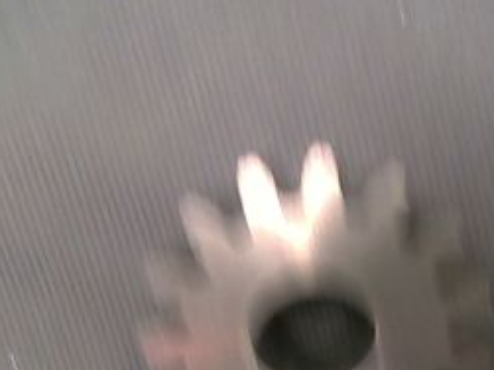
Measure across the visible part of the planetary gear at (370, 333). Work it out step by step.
Actual span: about 4.7 cm
Edges: (161, 316), (489, 344)
Span in pixels = sqrt((489 - 161)^2 + (344 - 316)^2) = 329 px
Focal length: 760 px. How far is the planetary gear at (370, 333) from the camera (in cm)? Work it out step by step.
Depth = focal length * actual span / span in pixels = 760 * 4.7 / 329 = 10.9 cm
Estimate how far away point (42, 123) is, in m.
0.11
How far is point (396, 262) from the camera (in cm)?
10.3
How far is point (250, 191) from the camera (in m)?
0.11
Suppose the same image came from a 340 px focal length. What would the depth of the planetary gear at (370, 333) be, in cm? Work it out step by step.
Depth = focal length * actual span / span in pixels = 340 * 4.7 / 329 = 4.9 cm
